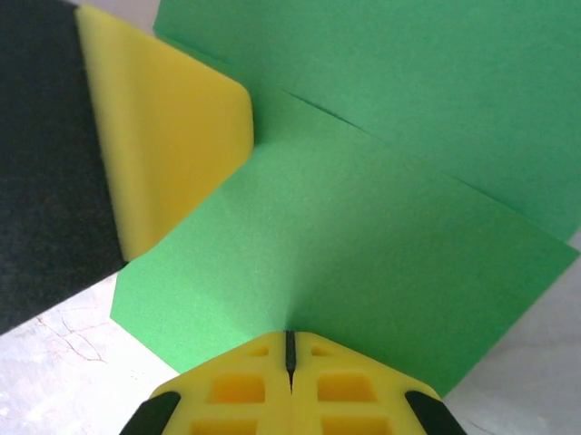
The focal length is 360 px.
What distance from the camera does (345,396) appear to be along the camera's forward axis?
7.2cm

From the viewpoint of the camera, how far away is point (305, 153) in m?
0.078

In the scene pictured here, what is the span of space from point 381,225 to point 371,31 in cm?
3.8

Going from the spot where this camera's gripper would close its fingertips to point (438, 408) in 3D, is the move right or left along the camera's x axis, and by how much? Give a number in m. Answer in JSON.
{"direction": "right", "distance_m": 0.023}

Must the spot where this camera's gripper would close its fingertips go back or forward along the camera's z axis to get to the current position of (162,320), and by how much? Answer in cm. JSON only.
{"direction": "forward", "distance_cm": 2.4}

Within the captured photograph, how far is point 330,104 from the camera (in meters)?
0.073

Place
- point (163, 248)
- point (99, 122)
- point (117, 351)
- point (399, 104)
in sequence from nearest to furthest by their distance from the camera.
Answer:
1. point (99, 122)
2. point (399, 104)
3. point (163, 248)
4. point (117, 351)

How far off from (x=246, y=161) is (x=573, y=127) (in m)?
0.062

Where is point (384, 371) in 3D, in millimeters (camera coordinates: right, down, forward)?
(19, 30, 70)

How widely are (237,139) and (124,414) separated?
0.134 meters

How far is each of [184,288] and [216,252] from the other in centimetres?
1.9

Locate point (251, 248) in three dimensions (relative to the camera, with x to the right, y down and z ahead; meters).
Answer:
(-0.009, 0.008, 0.092)

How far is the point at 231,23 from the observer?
0.078 m

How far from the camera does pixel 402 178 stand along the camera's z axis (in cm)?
7.0

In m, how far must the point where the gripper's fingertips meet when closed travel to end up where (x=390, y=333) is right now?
0.027

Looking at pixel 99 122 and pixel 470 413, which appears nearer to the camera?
pixel 99 122

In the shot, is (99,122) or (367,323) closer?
(99,122)

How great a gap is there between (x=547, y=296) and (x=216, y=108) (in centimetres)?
6.9

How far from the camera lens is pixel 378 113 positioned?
2.72 inches

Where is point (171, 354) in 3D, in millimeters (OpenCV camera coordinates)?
(-39, 46, 119)

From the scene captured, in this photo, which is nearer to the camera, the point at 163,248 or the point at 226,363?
the point at 226,363

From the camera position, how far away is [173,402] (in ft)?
0.199

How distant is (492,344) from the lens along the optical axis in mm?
71

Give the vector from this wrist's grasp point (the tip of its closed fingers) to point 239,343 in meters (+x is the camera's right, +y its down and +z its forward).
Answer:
(-0.015, 0.001, 0.010)

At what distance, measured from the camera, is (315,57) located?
0.072 meters

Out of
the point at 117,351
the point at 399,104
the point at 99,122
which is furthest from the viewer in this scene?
the point at 117,351
